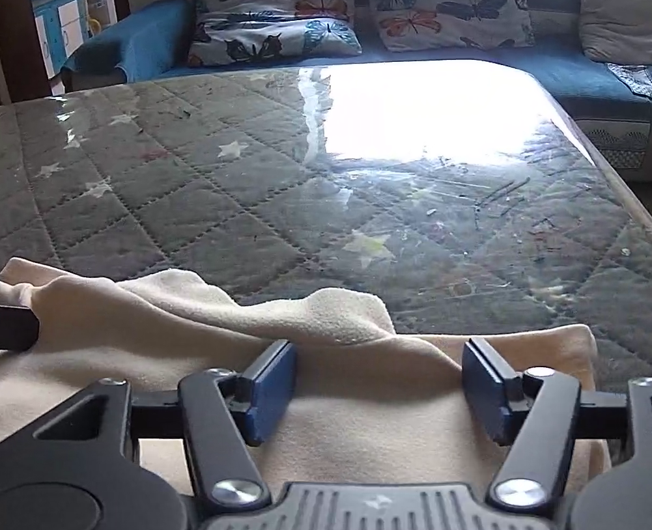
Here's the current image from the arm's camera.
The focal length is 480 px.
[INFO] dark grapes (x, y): dark grapes not found
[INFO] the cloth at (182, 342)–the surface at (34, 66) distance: 263.8 cm
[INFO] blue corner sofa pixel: (626, 96)
